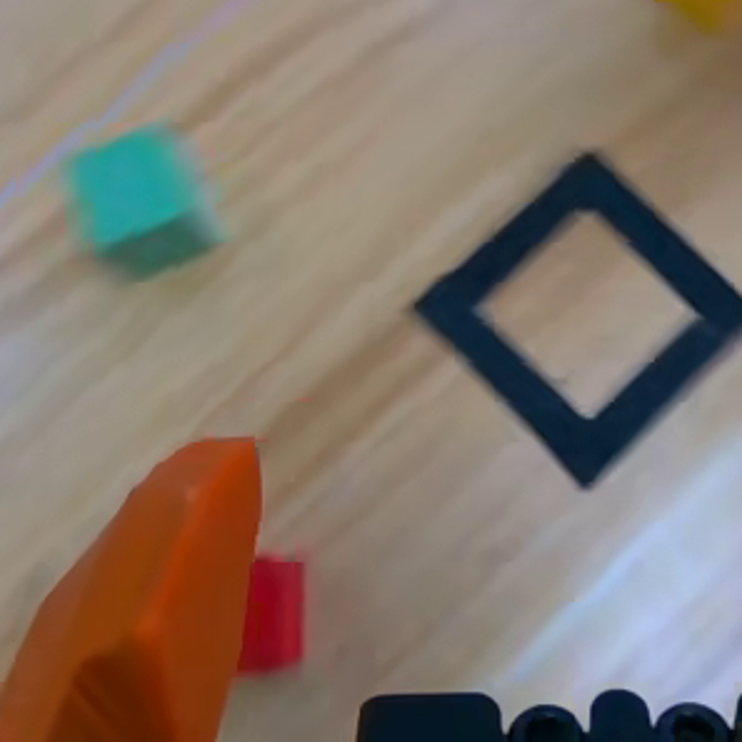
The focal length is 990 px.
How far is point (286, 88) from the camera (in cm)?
41.8
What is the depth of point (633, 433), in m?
0.389
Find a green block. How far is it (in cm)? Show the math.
Pixel: (141, 203)
Endpoints: (115, 137), (166, 268)
Size in pixels = √((166 - 115)² + (268 - 137)²) = 141 px
True size ≈ 5.3 cm
Depth = focal length · true size / size in pixels = 990 · 5.3 / 141 = 37.2 cm
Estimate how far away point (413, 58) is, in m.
0.420
